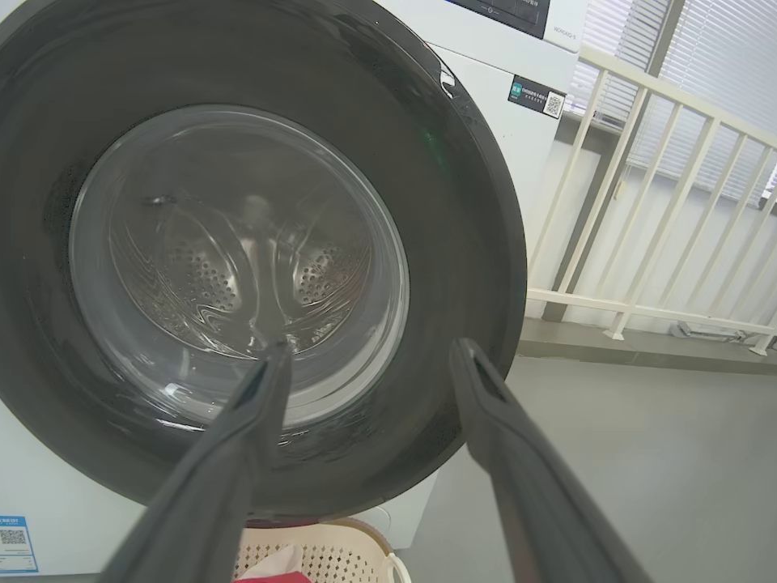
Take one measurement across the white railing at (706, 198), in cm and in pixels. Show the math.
True size ≈ 89.8 cm
Endpoints: (651, 318), (742, 121)
Apparent size = √((742 - 651)² + (318 - 121)²) = 217 px
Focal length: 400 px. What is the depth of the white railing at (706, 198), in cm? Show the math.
Depth = focal length · true size / apparent size = 400 · 89.8 / 217 = 165.5 cm
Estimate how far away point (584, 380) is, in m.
1.44
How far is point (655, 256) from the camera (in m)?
1.70
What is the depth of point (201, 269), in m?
0.41
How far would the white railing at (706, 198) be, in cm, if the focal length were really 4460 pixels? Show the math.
Depth = focal length · true size / apparent size = 4460 · 89.8 / 217 = 1845.7 cm
